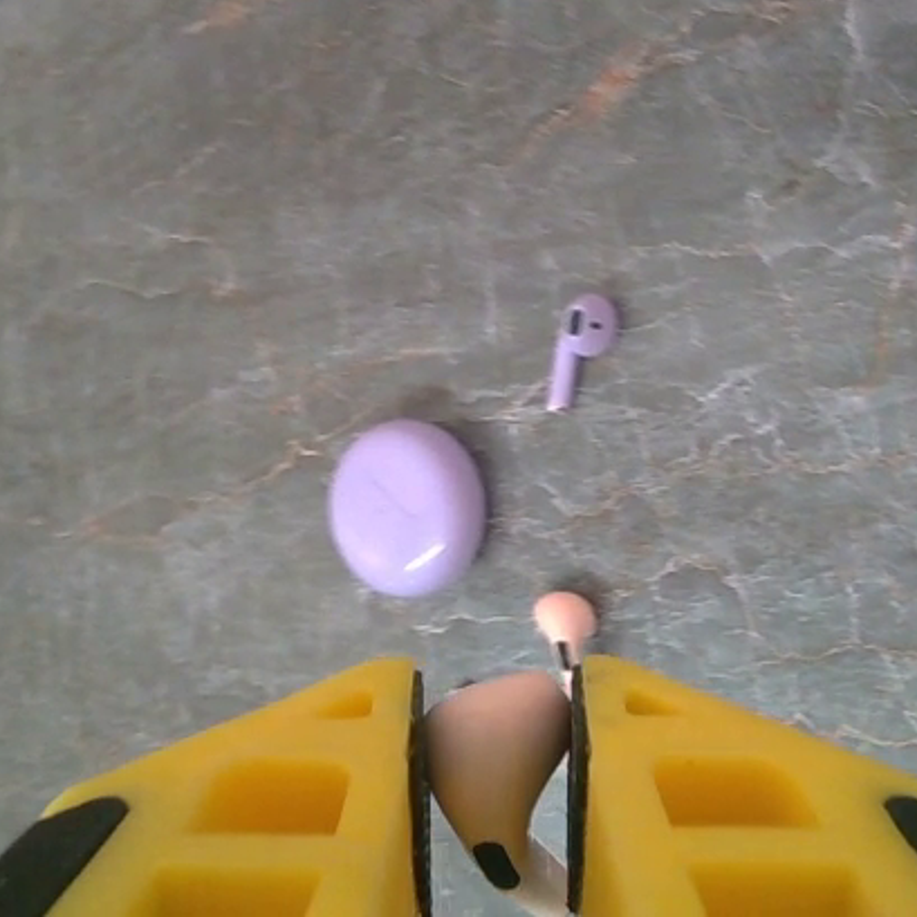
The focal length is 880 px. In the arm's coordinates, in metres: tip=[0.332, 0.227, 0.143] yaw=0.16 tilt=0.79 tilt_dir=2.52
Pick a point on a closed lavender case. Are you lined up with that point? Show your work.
Closed lavender case: pixel (409, 505)
Going straight down, the gripper lands at: (505, 701)
Error right in the image ≈ -0.104 m
Error up in the image ≈ 0.010 m
Image right, in the arm's axes = (cos(yaw), sin(yaw)) = (cos(0.16), sin(0.16)) = (0.987, 0.159)
Image up, in the arm's axes = (-sin(yaw), cos(yaw)) = (-0.159, 0.987)
Move = error right * image right + error up * image up = -0.104 * (0.987, 0.159) + 0.010 * (-0.159, 0.987) = (-0.104, -0.007) m
Target = tip + move = (0.332, 0.227) + (-0.104, -0.007) = (0.228, 0.220) m
Length of the move = sqrt((-0.104)^2 + (-0.007)^2) = 0.104 m
Lined up (within 0.02 m)? 0.104 >= 0.02, so no
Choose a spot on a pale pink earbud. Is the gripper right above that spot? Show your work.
Pale pink earbud: pixel (494, 761)
Going straight down, the gripper lands at: (505, 701)
Error right in the image ≈ 0.004 m
Error up in the image ≈ -0.003 m
Image right, in the arm's axes = (cos(yaw), sin(yaw)) = (cos(0.16), sin(0.16)) = (0.987, 0.159)
Image up, in the arm's axes = (-sin(yaw), cos(yaw)) = (-0.159, 0.987)
Move = error right * image right + error up * image up = 0.004 * (0.987, 0.159) + (-0.003) * (-0.159, 0.987) = (0.004, -0.002) m
Target = tip + move = (0.332, 0.227) + (0.004, -0.002) = (0.336, 0.225) m
Length of the move = sqrt(0.004^2 + (-0.002)^2) = 0.004 m
Lined up (within 0.02 m)? 0.004 < 0.02, so yes
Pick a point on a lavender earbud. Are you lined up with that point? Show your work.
Lavender earbud: pixel (579, 346)
Going straight down, the gripper lands at: (505, 701)
Error right in the image ≈ -0.057 m (measured in the arm's xy plane; from this camera angle, the point appears right of the landing spot)
Error up in the image ≈ 0.051 m
Image right, in the arm's axes = (cos(yaw), sin(yaw)) = (cos(0.16), sin(0.16)) = (0.987, 0.159)
Image up, in the arm's axes = (-sin(yaw), cos(yaw)) = (-0.159, 0.987)
Move = error right * image right + error up * image up = -0.057 * (0.987, 0.159) + 0.051 * (-0.159, 0.987) = (-0.064, 0.041) m
Target = tip + move = (0.332, 0.227) + (-0.064, 0.041) = (0.268, 0.268) m
Length of the move = sqrt((-0.064)^2 + 0.041^2) = 0.076 m
Lined up (within 0.02 m)? 0.076 >= 0.02, so no
